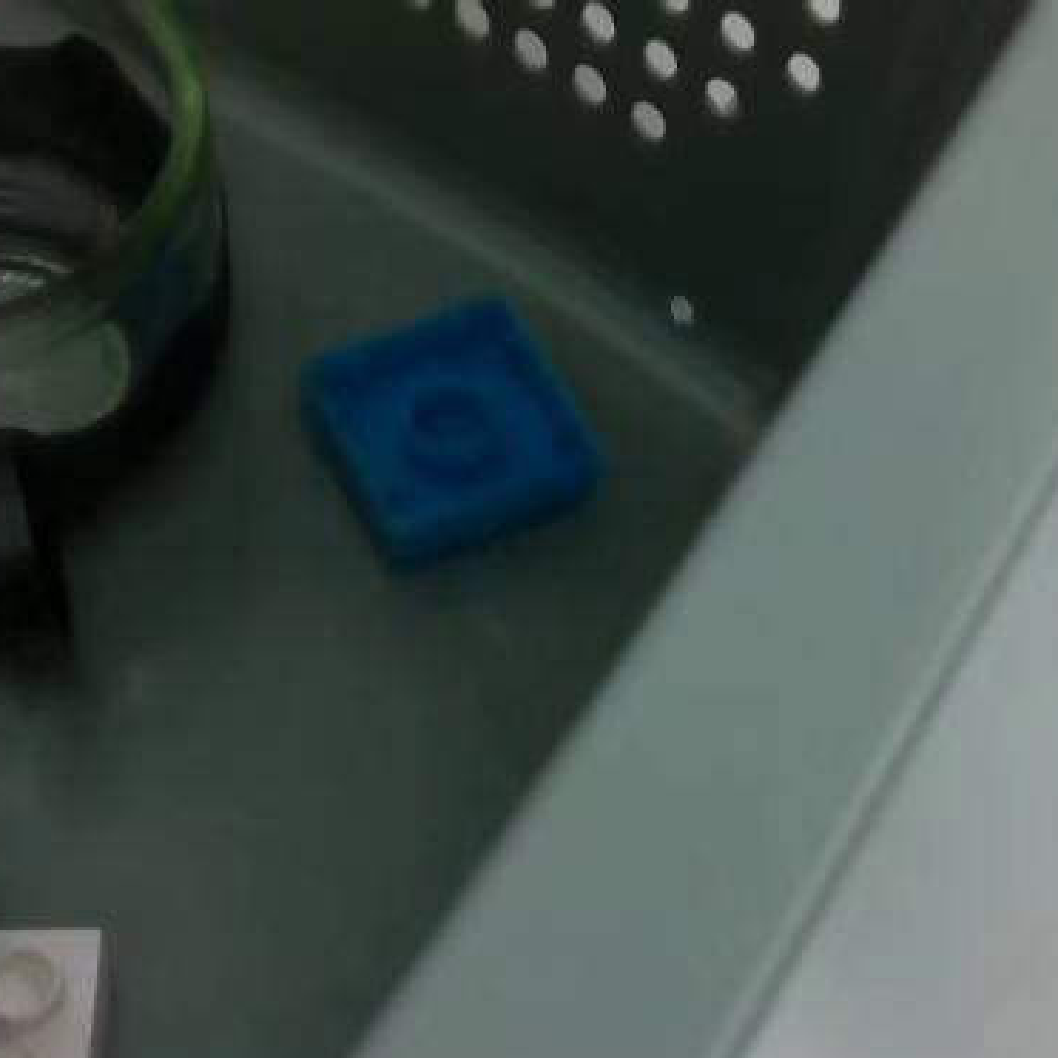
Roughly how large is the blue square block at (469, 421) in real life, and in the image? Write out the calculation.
Real size ≈ 3.3 cm
Opposite edges: (343, 472), (560, 386)
Size in pixels = √((560 − 343)² + (472 − 386)²) = 233 px
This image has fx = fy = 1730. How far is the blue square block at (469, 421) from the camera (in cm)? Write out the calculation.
Distance from the camera = focal length × real size ÷ size in pixels = 1730 × 3.3 ÷ 233 = 24.5 cm
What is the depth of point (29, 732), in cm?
22.9
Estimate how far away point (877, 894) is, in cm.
22.4
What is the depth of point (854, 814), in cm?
6.1
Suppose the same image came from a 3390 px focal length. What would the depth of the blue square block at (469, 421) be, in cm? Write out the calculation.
Distance from the camera = focal length × real size ÷ size in pixels = 3390 × 3.3 ÷ 233 = 48.0 cm
